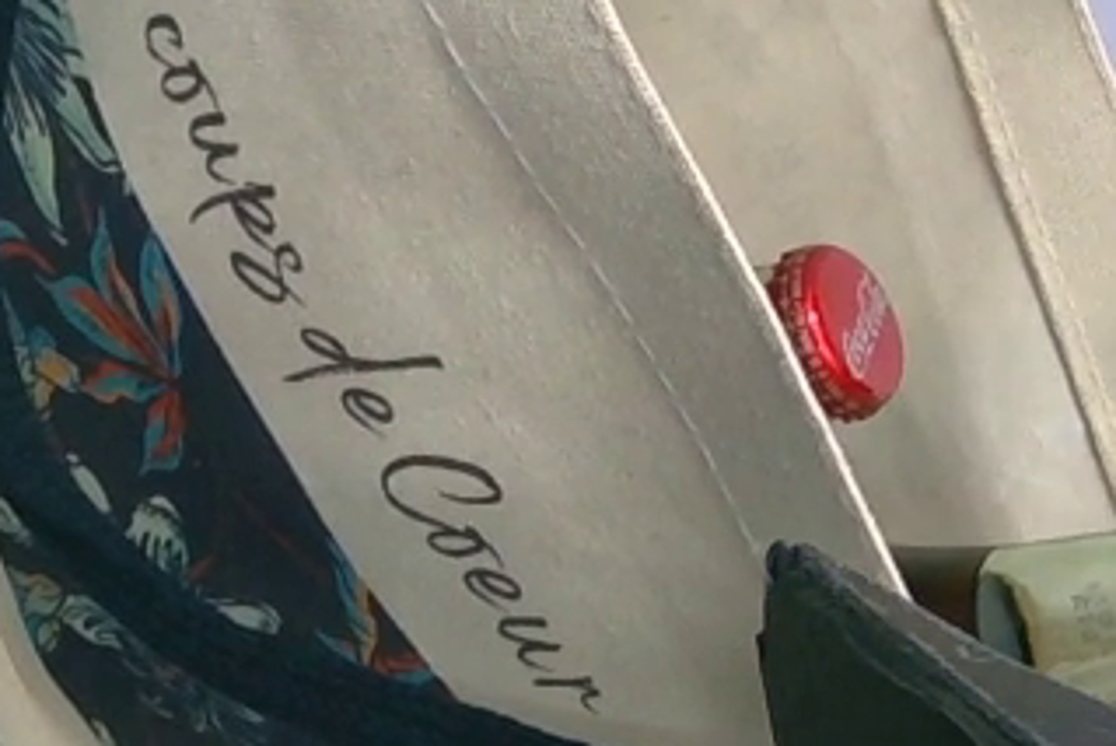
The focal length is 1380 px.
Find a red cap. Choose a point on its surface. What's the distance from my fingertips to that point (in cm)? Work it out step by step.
Where the fingertips would meet: pixel (371, 564), depth ≈ 14.9 cm
Red cap: pixel (830, 302), depth ≈ 20.5 cm
Ahead = object depth - fingertip depth = 20.5 - 14.9 = 5.6 cm
Right of the fingertips ≈ 6.7 cm
Down from the fingertips ≈ -3.2 cm
Distance = √(ahead² + right² + down²) = √(5.6² + 6.7² + (-3.2)²) = 9.3 cm
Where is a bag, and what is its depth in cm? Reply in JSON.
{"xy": [271, 208], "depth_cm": 21.4}
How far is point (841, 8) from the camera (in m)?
0.32
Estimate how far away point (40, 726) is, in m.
0.35
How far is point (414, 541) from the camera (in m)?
0.23
